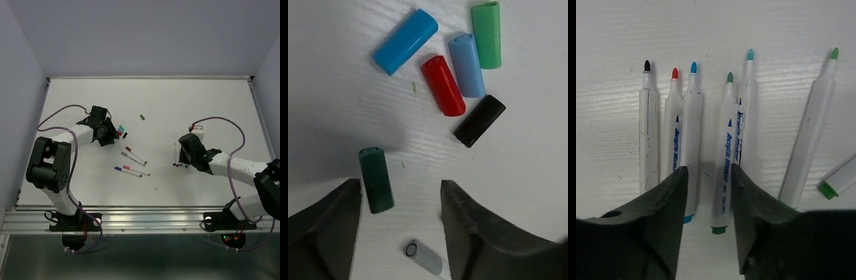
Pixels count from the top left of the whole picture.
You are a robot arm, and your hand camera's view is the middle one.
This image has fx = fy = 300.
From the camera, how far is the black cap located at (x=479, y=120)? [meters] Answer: Roughly 0.168 meters
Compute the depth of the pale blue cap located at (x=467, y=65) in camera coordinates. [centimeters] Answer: Roughly 14.9 centimeters
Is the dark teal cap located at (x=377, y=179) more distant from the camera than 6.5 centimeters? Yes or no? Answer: Yes
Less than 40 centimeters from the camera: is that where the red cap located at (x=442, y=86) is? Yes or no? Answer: Yes
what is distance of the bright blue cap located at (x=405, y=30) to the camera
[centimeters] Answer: Roughly 13.1 centimeters
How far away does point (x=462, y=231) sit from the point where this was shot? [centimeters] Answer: Roughly 10.2 centimeters
